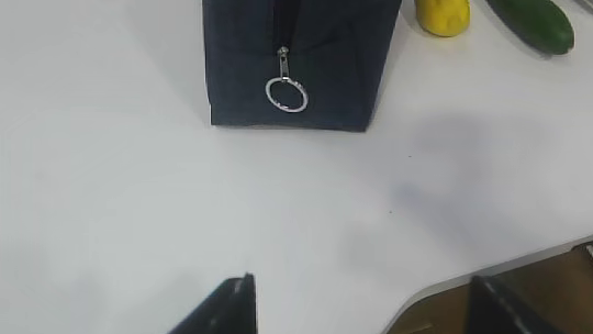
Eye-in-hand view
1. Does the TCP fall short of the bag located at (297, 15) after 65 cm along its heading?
nope
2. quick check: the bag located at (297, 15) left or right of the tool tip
left
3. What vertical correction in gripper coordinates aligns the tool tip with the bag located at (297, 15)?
4.1 cm up
